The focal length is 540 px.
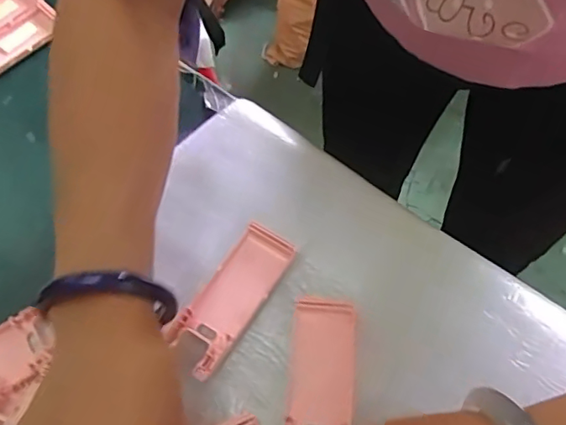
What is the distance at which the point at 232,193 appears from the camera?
1.324ft

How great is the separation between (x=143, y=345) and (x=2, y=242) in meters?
0.206

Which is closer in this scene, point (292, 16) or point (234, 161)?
point (234, 161)

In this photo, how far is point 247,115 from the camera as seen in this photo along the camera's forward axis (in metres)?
0.428

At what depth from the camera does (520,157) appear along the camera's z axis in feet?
1.941

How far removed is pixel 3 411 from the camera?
12.73 inches

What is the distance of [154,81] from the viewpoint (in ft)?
1.035

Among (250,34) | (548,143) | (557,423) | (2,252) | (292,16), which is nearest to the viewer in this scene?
(557,423)

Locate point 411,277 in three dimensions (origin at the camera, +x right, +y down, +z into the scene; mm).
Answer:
(89, 45, 375)

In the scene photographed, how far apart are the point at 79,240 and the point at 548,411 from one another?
244 mm

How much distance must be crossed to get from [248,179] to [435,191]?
94.1 cm

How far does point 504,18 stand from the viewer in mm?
268

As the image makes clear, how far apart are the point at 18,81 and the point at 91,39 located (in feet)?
0.693

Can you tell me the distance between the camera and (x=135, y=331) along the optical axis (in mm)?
262

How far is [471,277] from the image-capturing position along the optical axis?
0.365m

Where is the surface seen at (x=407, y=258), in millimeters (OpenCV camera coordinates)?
(88, 32, 380)

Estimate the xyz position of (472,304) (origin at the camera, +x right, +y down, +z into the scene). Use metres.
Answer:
(0.126, 0.061, 0.357)

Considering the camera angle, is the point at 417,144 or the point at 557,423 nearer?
the point at 557,423

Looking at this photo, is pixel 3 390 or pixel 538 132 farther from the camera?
pixel 538 132

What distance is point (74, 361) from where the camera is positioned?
256mm

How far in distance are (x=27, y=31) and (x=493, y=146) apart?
0.497 metres

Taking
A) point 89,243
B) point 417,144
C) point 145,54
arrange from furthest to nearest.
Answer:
point 417,144, point 145,54, point 89,243

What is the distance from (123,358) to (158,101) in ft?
0.486
